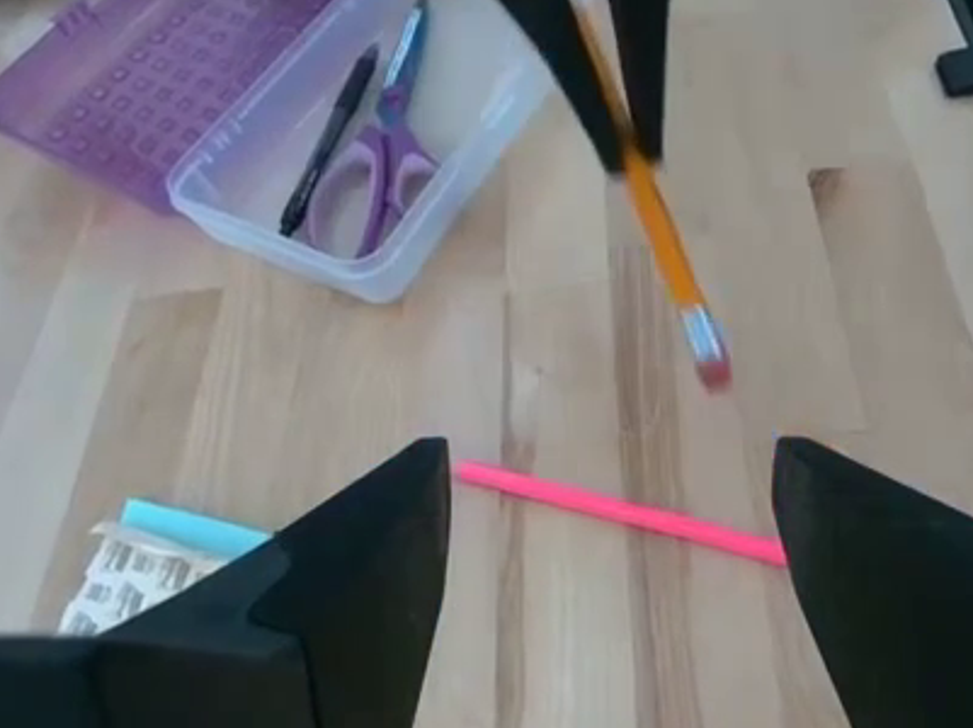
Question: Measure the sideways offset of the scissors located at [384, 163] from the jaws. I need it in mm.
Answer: left: 91 mm

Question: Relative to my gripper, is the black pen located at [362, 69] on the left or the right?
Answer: left

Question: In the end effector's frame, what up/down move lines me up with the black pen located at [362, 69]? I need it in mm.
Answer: up: 48 mm

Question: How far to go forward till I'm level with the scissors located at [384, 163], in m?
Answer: about 0.302 m

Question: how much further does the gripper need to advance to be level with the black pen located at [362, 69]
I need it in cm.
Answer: about 36.8 cm

